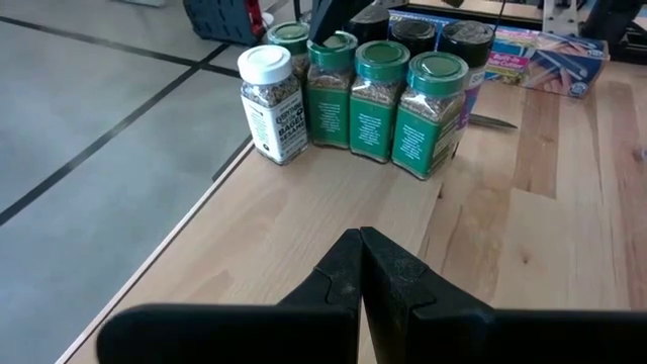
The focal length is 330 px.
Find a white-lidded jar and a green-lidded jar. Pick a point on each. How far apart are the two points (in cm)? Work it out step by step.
White-lidded jar: at (270, 89), depth ≈ 27.3 cm
Green-lidded jar: at (432, 100), depth ≈ 25.3 cm
Offset in the image plane ≈ 12.9 cm
Depth offset = 27.3 − 25.3 = 2.0 cm
Straight-line distance = √(offset in the image plane² + depth offset²) = √(12.9² + 2.0²) = 13.1 cm
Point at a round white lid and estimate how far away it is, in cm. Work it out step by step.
Location: (264, 61)
Opposite edges: (238, 65), (291, 65)
Size in the image = 291 − 238 = 53 px
Actual size ≈ 4.4 cm
Depth = focal length × actual size / size in the image = 330 × 4.4 / 53 = 27.4 cm
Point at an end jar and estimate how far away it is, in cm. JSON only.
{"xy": [331, 74], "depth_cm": 28.0}
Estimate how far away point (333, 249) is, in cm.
8.7
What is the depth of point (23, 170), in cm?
160.8
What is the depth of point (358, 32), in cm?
30.0
